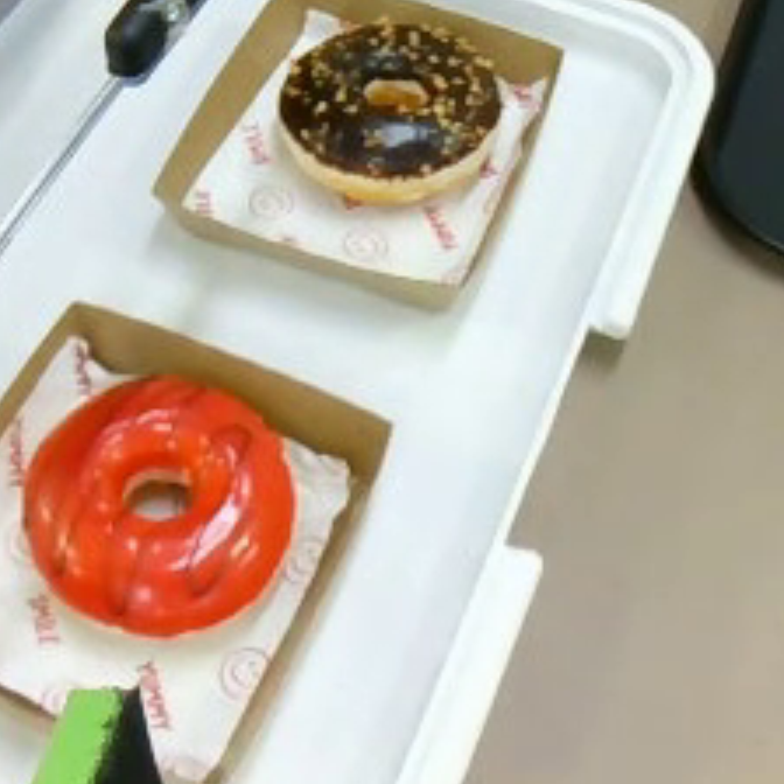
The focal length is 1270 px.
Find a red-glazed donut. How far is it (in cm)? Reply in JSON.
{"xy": [141, 575], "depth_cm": 39.5}
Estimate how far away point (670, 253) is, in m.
0.53
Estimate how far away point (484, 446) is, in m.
0.47
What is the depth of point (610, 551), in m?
0.45
